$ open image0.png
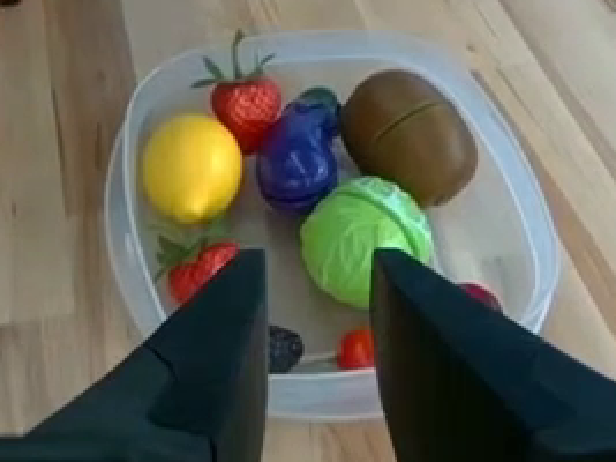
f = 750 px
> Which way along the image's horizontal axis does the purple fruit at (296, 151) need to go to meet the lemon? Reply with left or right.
Left.
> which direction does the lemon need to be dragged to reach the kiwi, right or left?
Right.
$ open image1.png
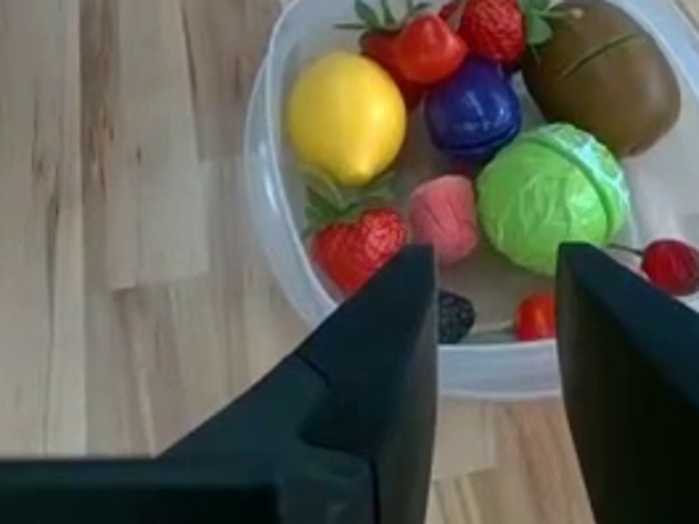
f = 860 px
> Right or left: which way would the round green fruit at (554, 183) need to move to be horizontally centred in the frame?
Left.
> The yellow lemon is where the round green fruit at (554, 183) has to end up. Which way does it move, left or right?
Left.
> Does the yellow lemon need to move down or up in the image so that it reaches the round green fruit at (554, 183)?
Down.
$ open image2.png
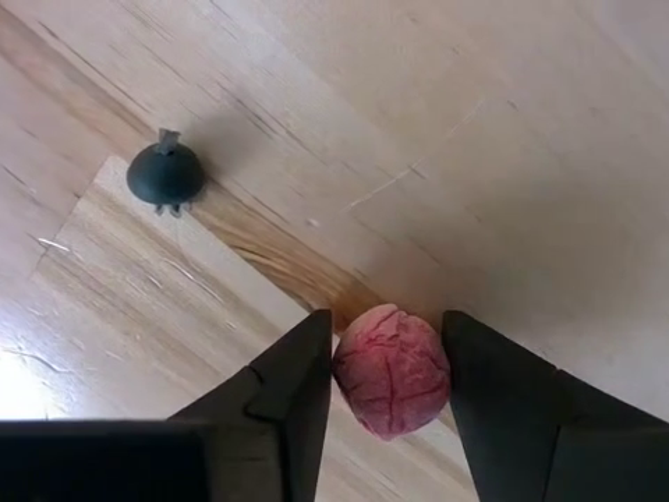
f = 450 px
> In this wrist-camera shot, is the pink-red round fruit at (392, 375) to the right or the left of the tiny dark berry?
Right.
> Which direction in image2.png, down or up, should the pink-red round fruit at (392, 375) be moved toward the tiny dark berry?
Up.
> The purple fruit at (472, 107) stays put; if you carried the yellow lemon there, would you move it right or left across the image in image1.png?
Right.
